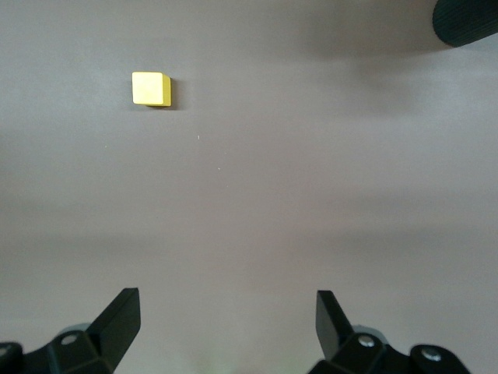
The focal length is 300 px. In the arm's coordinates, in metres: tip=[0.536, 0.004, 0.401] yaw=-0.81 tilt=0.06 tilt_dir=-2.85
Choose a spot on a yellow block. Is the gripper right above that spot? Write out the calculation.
Yellow block: at (152, 87)
Spot straight below the gripper: (248, 183)
Gap right in the image ≈ -0.153 m
Gap up in the image ≈ 0.167 m
Image right, in the arm's axes = (cos(yaw), sin(yaw)) = (cos(-0.81), sin(-0.81)) = (0.689, -0.724)
Image up, in the arm's axes = (-sin(yaw), cos(yaw)) = (0.724, 0.689)
Move = gap right × image right + gap up × image up = -0.153 × (0.689, -0.724) + 0.167 × (0.724, 0.689) = (0.015, 0.226) m
Goal = tip + move = (0.536, 0.004) + (0.015, 0.226) = (0.551, 0.230) m
Length of the move = √(0.015² + 0.226²) = 0.226 m
Lined up (within 0.02 m)? 0.226 ≥ 0.02, so no
